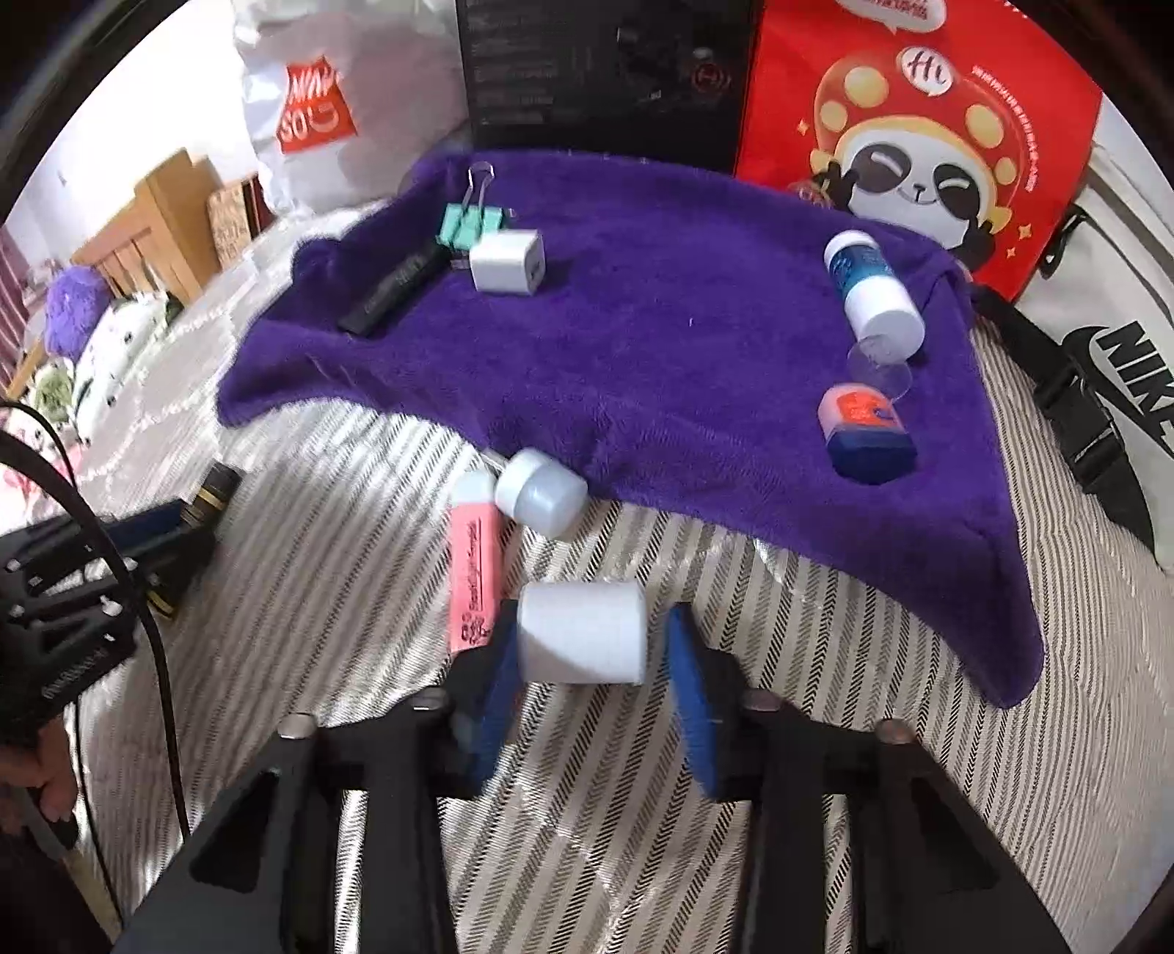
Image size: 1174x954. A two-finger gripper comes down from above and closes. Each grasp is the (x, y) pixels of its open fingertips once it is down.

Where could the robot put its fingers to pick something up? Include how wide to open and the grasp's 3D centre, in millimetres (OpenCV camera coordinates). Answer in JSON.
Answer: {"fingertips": [[448, 294], [576, 267]], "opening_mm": 65, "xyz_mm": [-42, -107, 200]}

